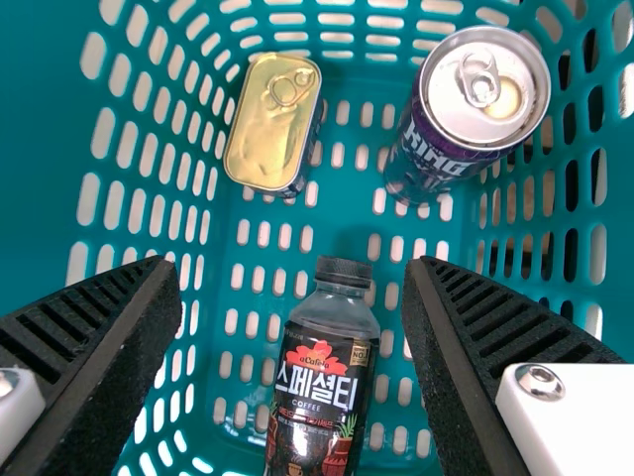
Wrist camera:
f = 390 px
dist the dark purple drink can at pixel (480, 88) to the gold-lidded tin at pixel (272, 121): 154mm
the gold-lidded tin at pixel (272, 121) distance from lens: 280mm
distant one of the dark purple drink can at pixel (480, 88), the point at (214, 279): the point at (214, 279)
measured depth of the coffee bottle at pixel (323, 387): 241mm
